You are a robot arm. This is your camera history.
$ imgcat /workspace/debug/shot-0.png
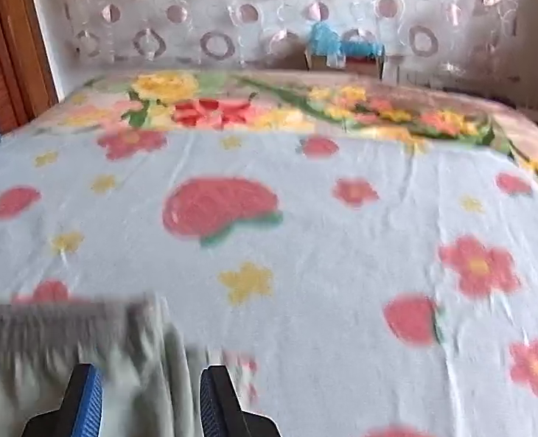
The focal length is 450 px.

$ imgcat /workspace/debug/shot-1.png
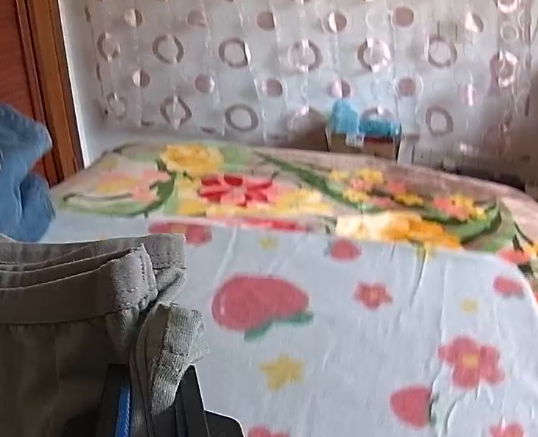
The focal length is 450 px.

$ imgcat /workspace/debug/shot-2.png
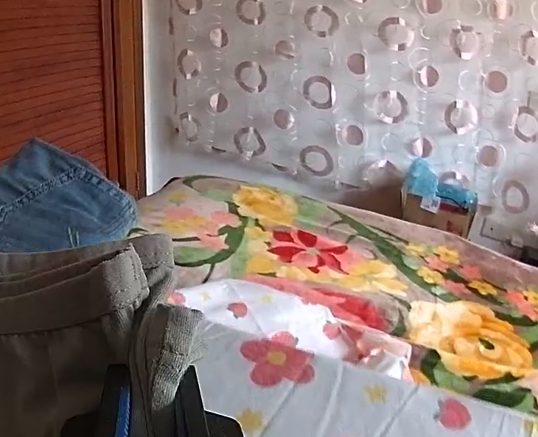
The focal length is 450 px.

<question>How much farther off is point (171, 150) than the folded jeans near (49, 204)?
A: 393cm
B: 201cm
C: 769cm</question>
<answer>B</answer>
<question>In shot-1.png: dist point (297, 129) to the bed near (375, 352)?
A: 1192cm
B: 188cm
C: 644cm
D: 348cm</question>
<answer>B</answer>
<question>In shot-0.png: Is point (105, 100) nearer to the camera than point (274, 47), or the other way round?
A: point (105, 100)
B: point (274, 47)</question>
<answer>A</answer>
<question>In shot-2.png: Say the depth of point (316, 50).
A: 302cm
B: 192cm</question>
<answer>B</answer>
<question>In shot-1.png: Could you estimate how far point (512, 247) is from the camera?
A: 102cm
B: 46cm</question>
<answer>A</answer>
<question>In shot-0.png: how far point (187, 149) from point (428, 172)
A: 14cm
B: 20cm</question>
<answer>B</answer>
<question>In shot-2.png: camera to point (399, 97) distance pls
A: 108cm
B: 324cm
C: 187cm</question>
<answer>C</answer>
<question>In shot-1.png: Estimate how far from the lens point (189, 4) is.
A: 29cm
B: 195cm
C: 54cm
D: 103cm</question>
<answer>B</answer>
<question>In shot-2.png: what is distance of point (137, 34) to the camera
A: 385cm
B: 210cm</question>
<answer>B</answer>
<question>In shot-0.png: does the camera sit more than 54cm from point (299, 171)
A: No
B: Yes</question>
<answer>A</answer>
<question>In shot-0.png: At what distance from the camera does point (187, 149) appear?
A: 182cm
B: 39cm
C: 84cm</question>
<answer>B</answer>
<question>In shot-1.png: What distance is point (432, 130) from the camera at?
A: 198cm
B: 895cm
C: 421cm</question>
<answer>A</answer>
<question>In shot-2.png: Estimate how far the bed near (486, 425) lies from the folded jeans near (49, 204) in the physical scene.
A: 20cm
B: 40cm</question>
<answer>B</answer>
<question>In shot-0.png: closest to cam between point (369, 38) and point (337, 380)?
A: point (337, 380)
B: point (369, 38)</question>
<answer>A</answer>
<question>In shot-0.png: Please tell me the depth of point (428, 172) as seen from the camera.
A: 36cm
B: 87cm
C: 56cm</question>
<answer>A</answer>
